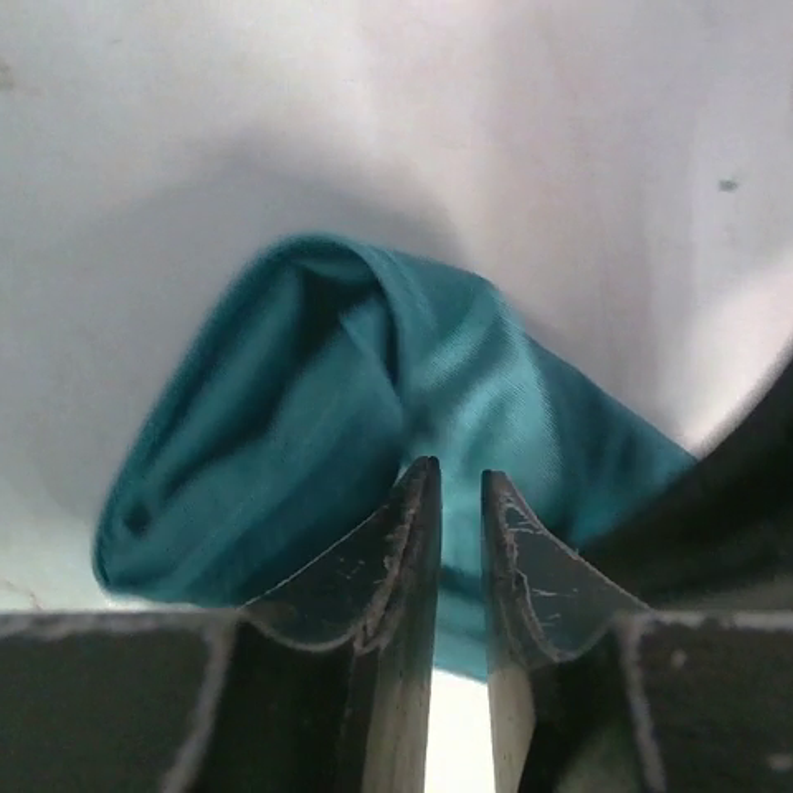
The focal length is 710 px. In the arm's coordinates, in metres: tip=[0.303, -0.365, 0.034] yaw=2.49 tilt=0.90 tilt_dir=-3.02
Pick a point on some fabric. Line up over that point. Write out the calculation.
Fabric: at (364, 364)
Where the gripper would land: (390, 453)
Error right in the picture: about -0.013 m
Error up in the picture: about 0.025 m
Picture right, in the arm's axes = (cos(yaw), sin(yaw)) = (cos(2.49), sin(2.49)) = (-0.795, 0.606)
Picture up, in the arm's axes = (-sin(yaw), cos(yaw)) = (-0.606, -0.795)
Move = error right * picture right + error up * picture up = -0.013 * (-0.795, 0.606) + 0.025 * (-0.606, -0.795) = (-0.005, -0.028) m
Target = tip + move = (0.303, -0.365) + (-0.005, -0.028) = (0.298, -0.393) m
Distance to move = sqrt((-0.005)^2 + (-0.028)^2) = 0.028 m
Lined up to begin with (within 0.02 m)? 0.028 >= 0.02, so no
